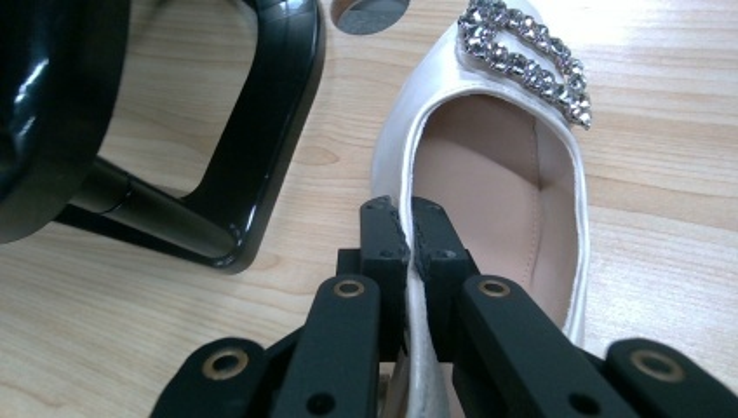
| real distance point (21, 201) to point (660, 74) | 24.2 centimetres |
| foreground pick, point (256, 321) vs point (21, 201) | point (21, 201) |
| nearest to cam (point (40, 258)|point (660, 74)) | point (660, 74) |
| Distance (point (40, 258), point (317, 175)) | 17.2 centimetres |
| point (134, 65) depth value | 25.6 centimetres |
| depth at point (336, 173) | 19.2 centimetres |
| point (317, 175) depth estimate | 19.4 centimetres |
